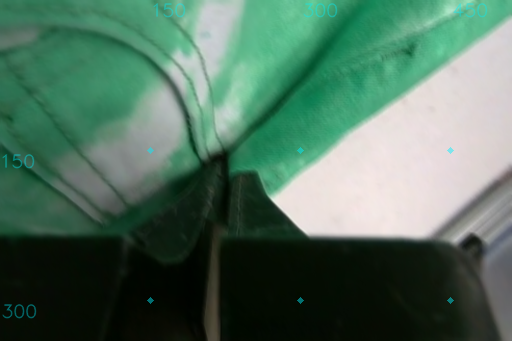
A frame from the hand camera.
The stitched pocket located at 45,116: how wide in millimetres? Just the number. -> 46
